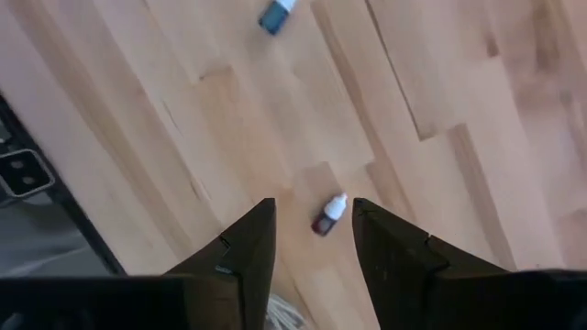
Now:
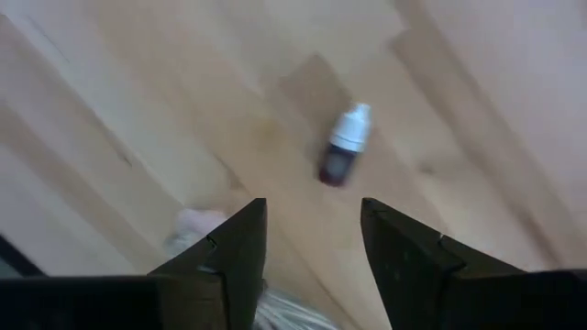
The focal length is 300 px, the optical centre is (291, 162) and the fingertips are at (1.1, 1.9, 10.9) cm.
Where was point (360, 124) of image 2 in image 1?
[342, 205]
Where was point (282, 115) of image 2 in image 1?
[299, 190]
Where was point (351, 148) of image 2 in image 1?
[334, 218]
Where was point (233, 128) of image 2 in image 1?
[269, 191]
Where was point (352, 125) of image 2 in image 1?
[338, 205]
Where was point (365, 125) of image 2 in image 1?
[344, 207]
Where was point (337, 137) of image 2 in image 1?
[327, 209]
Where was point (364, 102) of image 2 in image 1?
[346, 193]
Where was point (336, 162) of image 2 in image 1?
[325, 223]
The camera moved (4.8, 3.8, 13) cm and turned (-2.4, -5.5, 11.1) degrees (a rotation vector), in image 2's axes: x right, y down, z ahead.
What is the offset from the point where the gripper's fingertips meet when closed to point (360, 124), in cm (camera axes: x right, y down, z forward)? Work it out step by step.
In image 1: (342, 205)
Lens distortion: small
Without the rotation = (342, 205) rotated by (2.4, 5.5, -11.1) degrees = (378, 180)
Parallax in y = 180 - 124 = 56 px
Pixels from centre = 180 - 162 = 18 px
Depth = (focal length * move down - pixels from centre * move ahead) / parallax = (300 * 3.8 - 18 * 13) / 56 = (1140 - 234) / 56 = 906 / 56 = 16.2 cm
Right of the camera = (x - centre x) * depth / focal length = (360 - 291) * 16.2 / 300 = 3.7 cm
Down from the camera = (y - centre y) * depth / focal length = (124 - 162) * 16.2 / 300 = -2.1 cm
From the fingertips = (right, down, depth) - fingertips = (3.7, -2.1, 16.2) - (1.1, 1.9, 10.9) = (2.6, -4.0, 5.3) cm
Would closing now pinch that exact spot? no
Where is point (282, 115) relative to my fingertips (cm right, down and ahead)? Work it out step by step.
In image 1: (299, 190)
Lens distortion: small
Without the rotation = (299, 190) rotated by (2.4, 5.5, -11.1) degrees = (332, 173)
Parallax in y = 173 - 115 = 58 px
Pixels from centre = 173 - 162 = 11 px
Depth = (focal length * move down - pixels from centre * move ahead) / parallax = (300 * 3.8 - 11 * 13) / 58 = (1140 - 143) / 58 = 997 / 58 = 17.2 cm
Right of the camera = (x - centre x) * depth / focal length = (282 - 291) * 17.2 / 300 = -0.5 cm
Down from the camera = (y - centre y) * depth / focal length = (115 - 162) * 17.2 / 300 = -2.7 cm
From the fingertips = (right, down, depth) - fingertips = (-0.5, -2.7, 17.2) - (1.1, 1.9, 10.9) = (-1.6, -4.6, 6.3) cm
Would closing now pinch that exact spot? no
